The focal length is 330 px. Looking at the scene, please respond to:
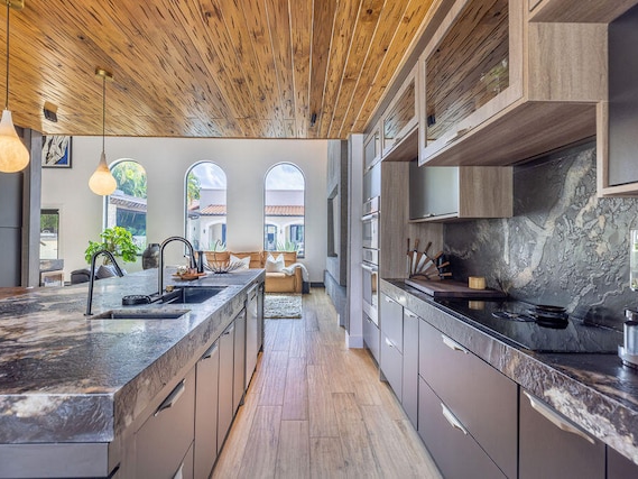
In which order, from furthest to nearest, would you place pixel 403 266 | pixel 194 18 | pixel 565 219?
pixel 403 266 > pixel 194 18 > pixel 565 219

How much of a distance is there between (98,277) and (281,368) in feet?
9.97

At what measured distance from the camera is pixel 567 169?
1480 millimetres

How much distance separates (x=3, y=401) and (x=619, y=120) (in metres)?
1.55

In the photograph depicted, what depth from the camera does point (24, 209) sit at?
3547 millimetres

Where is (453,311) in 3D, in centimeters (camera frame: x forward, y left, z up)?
(149, -59, -32)

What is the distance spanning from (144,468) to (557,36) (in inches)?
65.7

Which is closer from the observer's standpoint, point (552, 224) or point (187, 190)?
point (552, 224)

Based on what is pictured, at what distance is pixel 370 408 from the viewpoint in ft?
7.65

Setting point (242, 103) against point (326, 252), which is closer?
point (242, 103)

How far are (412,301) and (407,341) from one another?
28cm

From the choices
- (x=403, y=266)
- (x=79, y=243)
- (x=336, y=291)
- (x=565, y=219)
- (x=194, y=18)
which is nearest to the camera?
(x=565, y=219)

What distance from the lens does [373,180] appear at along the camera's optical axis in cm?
308

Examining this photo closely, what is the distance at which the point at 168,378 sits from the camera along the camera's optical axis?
851mm

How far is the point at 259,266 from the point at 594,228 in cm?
702

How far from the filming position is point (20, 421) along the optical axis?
1.88 feet

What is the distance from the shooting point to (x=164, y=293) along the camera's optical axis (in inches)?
73.8

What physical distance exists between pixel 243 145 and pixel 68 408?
8000 mm

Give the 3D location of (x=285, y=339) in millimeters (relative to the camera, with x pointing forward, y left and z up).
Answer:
(3904, 401, -1176)

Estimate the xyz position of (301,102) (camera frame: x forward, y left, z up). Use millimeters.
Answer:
(2962, 164, 1219)

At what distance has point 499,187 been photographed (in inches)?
74.7

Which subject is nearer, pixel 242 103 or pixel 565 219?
pixel 565 219

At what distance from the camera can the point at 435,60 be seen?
5.76 ft
